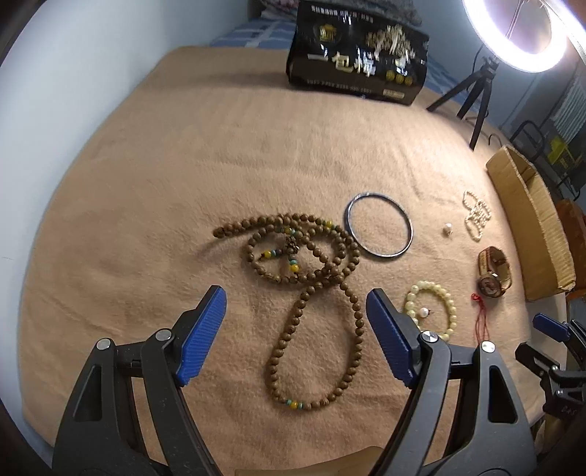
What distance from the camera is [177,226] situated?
17.2 cm

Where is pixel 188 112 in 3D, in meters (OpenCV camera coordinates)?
(-0.139, -0.156, 0.245)

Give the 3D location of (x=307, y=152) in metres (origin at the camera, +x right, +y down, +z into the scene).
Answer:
(0.015, -0.083, 0.230)

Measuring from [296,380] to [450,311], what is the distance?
0.149m

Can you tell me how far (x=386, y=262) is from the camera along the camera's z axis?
180 millimetres

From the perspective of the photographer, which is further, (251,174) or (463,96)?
(463,96)

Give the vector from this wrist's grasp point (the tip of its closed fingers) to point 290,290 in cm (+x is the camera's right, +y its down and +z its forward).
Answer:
(-0.2, 0.9, 3.1)

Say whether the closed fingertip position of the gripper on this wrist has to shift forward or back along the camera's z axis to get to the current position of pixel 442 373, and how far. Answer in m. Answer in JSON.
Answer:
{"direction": "back", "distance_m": 0.082}

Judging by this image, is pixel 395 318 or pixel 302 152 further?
pixel 302 152

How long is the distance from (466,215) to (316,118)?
23.1cm

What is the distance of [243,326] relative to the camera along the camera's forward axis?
0.478 feet

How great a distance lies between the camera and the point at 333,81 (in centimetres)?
29.0

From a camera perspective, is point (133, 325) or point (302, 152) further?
point (302, 152)

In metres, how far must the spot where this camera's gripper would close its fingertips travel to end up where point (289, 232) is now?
0.054

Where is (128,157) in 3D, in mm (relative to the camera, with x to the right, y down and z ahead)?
(-190, -84, 200)

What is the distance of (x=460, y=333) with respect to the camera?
154 millimetres

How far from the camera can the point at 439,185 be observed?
24.1cm

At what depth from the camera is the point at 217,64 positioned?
1.060ft

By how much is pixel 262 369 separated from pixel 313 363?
0.036 meters

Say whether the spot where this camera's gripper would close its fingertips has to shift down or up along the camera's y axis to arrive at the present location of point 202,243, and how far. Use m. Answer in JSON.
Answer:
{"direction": "up", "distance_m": 0.024}

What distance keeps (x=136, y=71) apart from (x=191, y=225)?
1.240 feet

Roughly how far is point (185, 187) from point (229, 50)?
0.396 meters

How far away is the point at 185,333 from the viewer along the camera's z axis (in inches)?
2.82

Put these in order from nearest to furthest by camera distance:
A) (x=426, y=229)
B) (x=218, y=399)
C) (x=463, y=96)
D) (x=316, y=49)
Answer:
(x=218, y=399) < (x=426, y=229) < (x=316, y=49) < (x=463, y=96)

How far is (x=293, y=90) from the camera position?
0.295m

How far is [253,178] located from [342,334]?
0.504 ft

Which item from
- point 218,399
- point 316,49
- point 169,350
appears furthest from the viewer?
point 316,49
